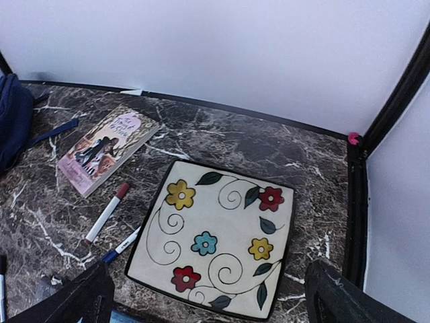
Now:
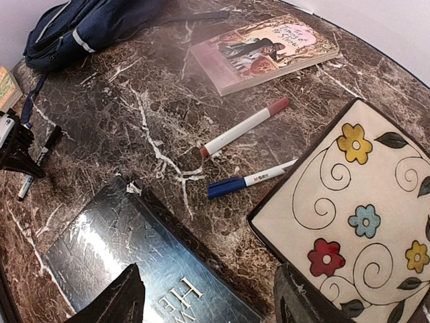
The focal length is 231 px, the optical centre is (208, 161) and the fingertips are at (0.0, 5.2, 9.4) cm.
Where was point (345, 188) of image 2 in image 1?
[181, 229]
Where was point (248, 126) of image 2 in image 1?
[108, 213]
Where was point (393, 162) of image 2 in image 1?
[215, 194]
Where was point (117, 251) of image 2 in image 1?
out of view
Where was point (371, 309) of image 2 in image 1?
[238, 297]
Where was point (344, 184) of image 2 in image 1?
[180, 226]
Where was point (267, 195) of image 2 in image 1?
[130, 254]
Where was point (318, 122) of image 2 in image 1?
[153, 190]
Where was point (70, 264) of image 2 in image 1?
out of view
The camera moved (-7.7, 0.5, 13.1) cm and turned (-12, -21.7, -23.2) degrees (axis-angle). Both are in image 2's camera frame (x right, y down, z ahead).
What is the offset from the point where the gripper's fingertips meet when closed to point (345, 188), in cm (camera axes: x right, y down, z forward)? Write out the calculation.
In image 1: (181, 229)
Lens distortion: too large to triangulate
Estimated depth: about 20.6 cm
Right of the camera: about 13.9 cm
Down from the camera: about 2.7 cm
From the fingertips = (right, down, depth) - fingertips = (13.9, 2.7, 20.6) - (0.0, 5.2, 9.4) = (13.9, -2.5, 11.2) cm
Between the fingers? no
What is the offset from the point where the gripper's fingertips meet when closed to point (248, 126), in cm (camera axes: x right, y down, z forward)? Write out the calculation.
In image 1: (108, 213)
Lens distortion: too large to triangulate
Estimated depth: about 25.7 cm
Right of the camera = (x - centre x) * depth / focal length = (248 - 208) * 25.7 / 231 = 4.5 cm
Down from the camera = (y - centre y) * depth / focal length = (126 - 161) * 25.7 / 231 = -3.9 cm
From the fingertips = (right, down, depth) - fingertips = (4.5, -3.9, 25.7) - (0.0, 5.2, 9.4) = (4.5, -9.1, 16.3) cm
Between the fingers? no
